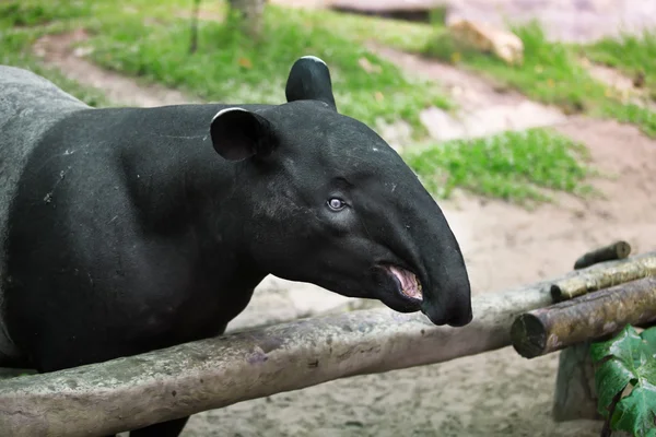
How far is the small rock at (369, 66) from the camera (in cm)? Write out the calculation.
Edges: (358, 59), (380, 72)
Physical size ≈ 27.7 cm
Apparent size = √((380 - 358)² + (72 - 59)²) = 26 px
Focal length ≈ 910 px
Distance = focal length × physical size / apparent size = 910 × 27.7 / 26 = 969.5 cm
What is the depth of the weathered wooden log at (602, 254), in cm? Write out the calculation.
Edges: (574, 262), (631, 248)
Physical size ≈ 26.0 cm
Apparent size = √((631 - 574)² + (262 - 248)²) = 59 px
Distance = focal length × physical size / apparent size = 910 × 26.0 / 59 = 401.0 cm
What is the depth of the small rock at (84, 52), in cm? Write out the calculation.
Edges: (72, 52), (93, 51)
Physical size ≈ 19.1 cm
Apparent size = √((93 - 72)² + (52 - 51)²) = 21 px
Distance = focal length × physical size / apparent size = 910 × 19.1 / 21 = 827.7 cm
